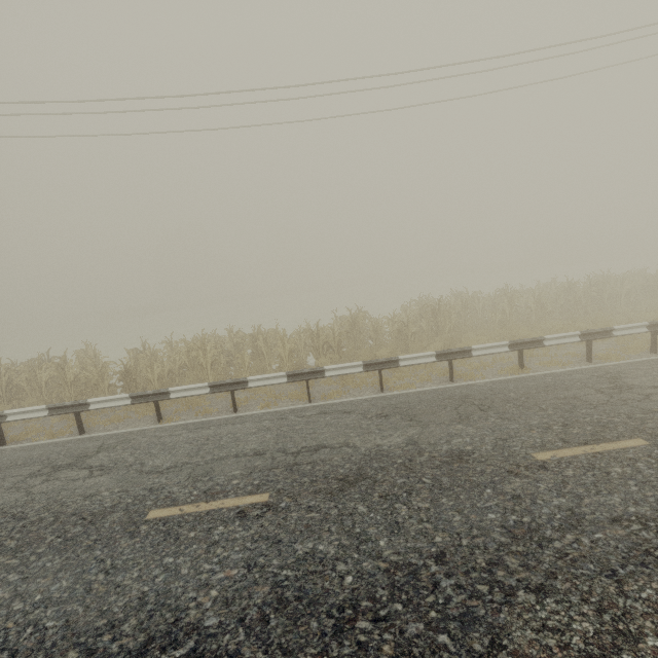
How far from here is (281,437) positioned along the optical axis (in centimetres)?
673

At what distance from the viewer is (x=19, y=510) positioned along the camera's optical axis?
17.4 ft

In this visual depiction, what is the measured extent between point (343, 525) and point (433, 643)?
1536 millimetres

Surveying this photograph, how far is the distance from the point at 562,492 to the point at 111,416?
1056cm

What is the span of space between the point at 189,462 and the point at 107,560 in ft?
7.02

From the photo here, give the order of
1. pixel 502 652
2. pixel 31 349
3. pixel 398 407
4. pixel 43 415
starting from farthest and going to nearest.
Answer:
pixel 31 349 → pixel 43 415 → pixel 398 407 → pixel 502 652

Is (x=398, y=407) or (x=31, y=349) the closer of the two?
(x=398, y=407)

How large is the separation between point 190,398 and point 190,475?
5.34 m

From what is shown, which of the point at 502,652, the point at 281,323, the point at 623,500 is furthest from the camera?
the point at 281,323

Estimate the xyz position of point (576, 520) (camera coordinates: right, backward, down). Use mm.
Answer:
(2873, -3822, 2228)

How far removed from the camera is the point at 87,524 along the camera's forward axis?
4746mm

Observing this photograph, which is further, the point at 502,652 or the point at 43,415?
the point at 43,415

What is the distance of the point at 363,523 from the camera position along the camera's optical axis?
416cm

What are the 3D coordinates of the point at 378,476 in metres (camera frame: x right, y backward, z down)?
(0.76, -5.04, 2.26)

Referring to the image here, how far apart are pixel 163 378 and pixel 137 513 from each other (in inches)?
279

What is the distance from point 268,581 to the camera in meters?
3.53

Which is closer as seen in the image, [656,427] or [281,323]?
[656,427]

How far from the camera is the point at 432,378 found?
9.73 m

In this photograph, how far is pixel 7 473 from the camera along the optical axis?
6641 millimetres

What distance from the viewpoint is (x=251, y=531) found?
14.0 ft

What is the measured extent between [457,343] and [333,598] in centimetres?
1081

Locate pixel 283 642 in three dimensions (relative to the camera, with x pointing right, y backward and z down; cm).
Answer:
(-41, -295, 280)

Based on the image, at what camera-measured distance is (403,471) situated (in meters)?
5.09
